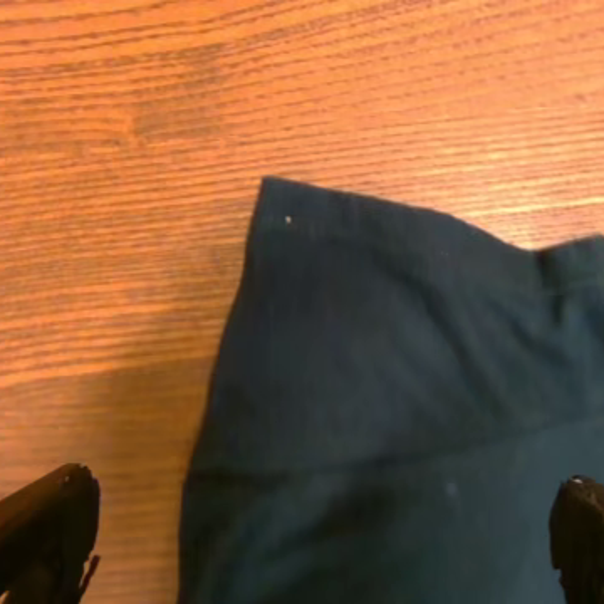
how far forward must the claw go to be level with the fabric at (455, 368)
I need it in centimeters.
8.9 centimeters

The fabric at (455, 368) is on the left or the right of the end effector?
Right

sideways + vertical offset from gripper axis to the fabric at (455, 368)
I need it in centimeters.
4.4 centimeters right / 3.1 centimeters down

